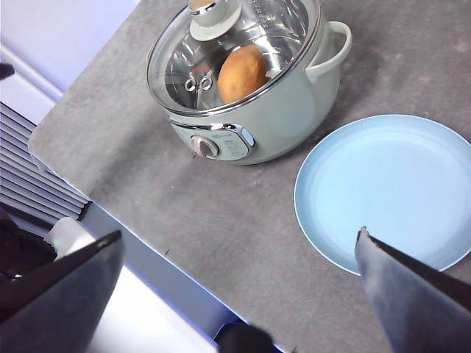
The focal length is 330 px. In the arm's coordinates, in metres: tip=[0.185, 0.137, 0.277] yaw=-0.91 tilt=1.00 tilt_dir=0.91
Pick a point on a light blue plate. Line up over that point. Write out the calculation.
Light blue plate: pixel (386, 187)
Going straight down, the gripper lands at: (332, 336)
Offset right in the picture ≈ 0.086 m
Offset up in the picture ≈ 0.151 m
Picture right, in the arm's axes = (cos(yaw), sin(yaw)) = (cos(-0.91), sin(-0.91)) = (0.614, -0.790)
Picture up, in the arm's axes = (-sin(yaw), cos(yaw)) = (0.790, 0.614)
Move = offset right * picture right + offset up * picture up = 0.086 * (0.614, -0.790) + 0.151 * (0.790, 0.614) = (0.172, 0.025) m
Goal = tip + move = (0.185, 0.137) + (0.172, 0.025) = (0.357, 0.162) m
Length of the move = sqrt(0.172^2 + 0.025^2) = 0.174 m
Lined up to begin with (within 0.02 m)? 0.174 >= 0.02, so no
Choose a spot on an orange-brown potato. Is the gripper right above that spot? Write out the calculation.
Orange-brown potato: pixel (241, 72)
Going straight down, the gripper lands at: (332, 336)
Offset right in the picture ≈ -0.058 m
Offset up in the picture ≈ 0.302 m
Picture right, in the arm's axes = (cos(yaw), sin(yaw)) = (cos(-0.91), sin(-0.91)) = (0.614, -0.790)
Picture up, in the arm's axes = (-sin(yaw), cos(yaw)) = (0.790, 0.614)
Move = offset right * picture right + offset up * picture up = -0.058 * (0.614, -0.790) + 0.302 * (0.790, 0.614) = (0.203, 0.231) m
Goal = tip + move = (0.185, 0.137) + (0.203, 0.231) = (0.388, 0.368) m
Length of the move = sqrt(0.203^2 + 0.231^2) = 0.308 m
Lined up (within 0.02 m)? 0.308 >= 0.02, so no
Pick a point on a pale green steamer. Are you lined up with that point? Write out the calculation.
Pale green steamer: pixel (280, 109)
Going straight down, the gripper lands at: (332, 336)
Offset right in the picture ≈ -0.013 m
Offset up in the picture ≈ 0.223 m
Picture right, in the arm's axes = (cos(yaw), sin(yaw)) = (cos(-0.91), sin(-0.91)) = (0.614, -0.790)
Picture up, in the arm's axes = (-sin(yaw), cos(yaw)) = (0.790, 0.614)
Move = offset right * picture right + offset up * picture up = -0.013 * (0.614, -0.790) + 0.223 * (0.790, 0.614) = (0.168, 0.147) m
Goal = tip + move = (0.185, 0.137) + (0.168, 0.147) = (0.353, 0.284) m
Length of the move = sqrt(0.168^2 + 0.147^2) = 0.223 m
Lined up (within 0.02 m)? 0.223 >= 0.02, so no
